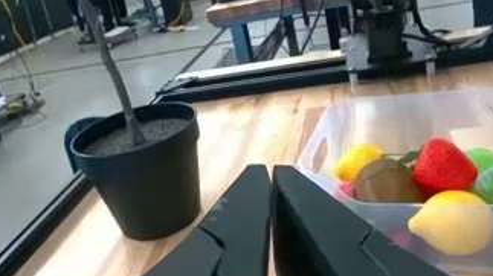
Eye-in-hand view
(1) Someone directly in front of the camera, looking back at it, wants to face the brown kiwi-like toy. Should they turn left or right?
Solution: Left
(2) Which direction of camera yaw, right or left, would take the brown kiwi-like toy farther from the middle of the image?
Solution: Left
